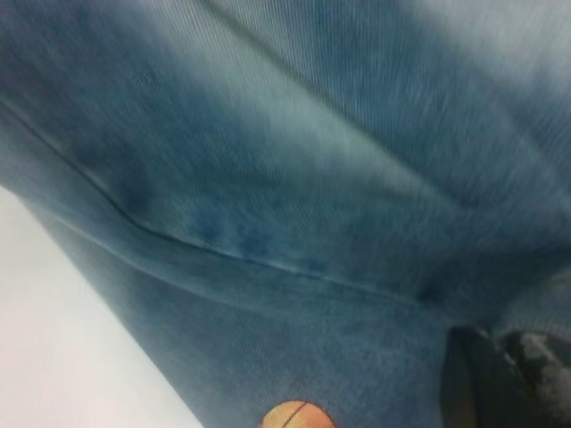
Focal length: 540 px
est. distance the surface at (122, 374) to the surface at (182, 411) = 2.8 cm
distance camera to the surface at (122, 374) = 21.2 cm
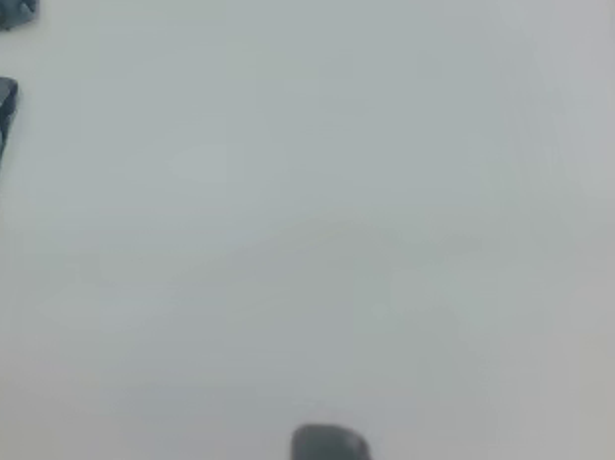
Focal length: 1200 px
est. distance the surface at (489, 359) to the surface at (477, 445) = 3.5 cm
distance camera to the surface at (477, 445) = 43.9 cm
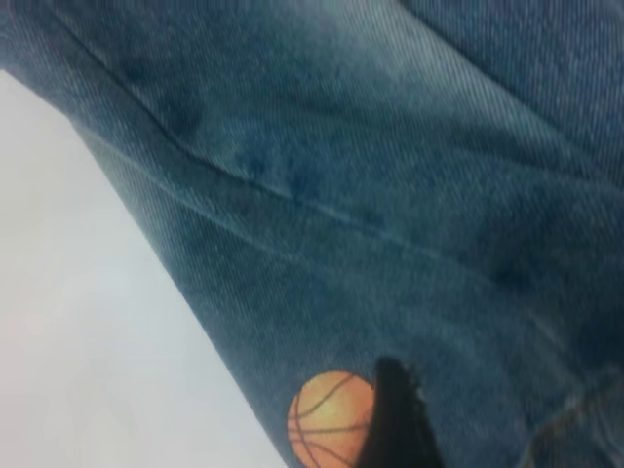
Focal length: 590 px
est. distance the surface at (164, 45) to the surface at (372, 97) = 7.2 cm
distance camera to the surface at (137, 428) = 20.7 cm
